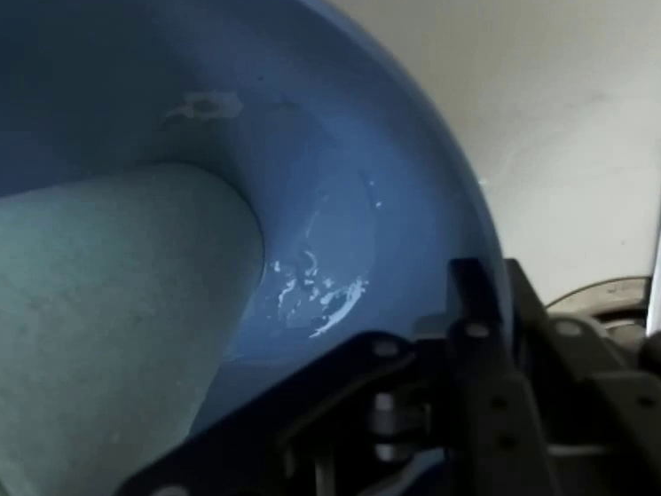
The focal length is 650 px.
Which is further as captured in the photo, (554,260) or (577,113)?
(554,260)

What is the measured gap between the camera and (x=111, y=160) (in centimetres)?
21.7

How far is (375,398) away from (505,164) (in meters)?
0.135

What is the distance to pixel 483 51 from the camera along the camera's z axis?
0.208 meters

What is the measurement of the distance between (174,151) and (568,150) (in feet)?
0.434

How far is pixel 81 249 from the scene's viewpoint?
138 millimetres

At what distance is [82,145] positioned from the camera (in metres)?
0.210

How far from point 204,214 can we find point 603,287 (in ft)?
0.479

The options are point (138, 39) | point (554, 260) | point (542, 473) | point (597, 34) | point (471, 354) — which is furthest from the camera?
point (554, 260)

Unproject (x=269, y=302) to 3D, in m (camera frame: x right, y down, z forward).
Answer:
(-0.021, 0.019, 0.234)

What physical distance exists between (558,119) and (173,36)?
0.410ft

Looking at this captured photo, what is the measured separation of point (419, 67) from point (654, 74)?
7.6 centimetres

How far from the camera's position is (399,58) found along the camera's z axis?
8.34 inches

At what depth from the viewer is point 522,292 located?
0.477 feet

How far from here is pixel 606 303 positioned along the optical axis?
237 millimetres

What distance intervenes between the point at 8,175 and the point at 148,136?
0.043 meters

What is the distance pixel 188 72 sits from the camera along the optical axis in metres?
0.192

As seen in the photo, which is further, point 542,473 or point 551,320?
point 551,320

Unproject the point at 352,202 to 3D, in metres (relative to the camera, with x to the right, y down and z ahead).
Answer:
(0.007, -0.015, 0.212)

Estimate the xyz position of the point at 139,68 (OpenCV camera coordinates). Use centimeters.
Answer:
(-5.5, -5.2, 19.0)

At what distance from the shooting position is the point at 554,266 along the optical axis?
0.770ft

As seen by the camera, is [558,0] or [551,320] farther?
[558,0]

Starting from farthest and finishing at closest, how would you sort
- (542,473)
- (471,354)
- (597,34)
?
(597,34)
(471,354)
(542,473)
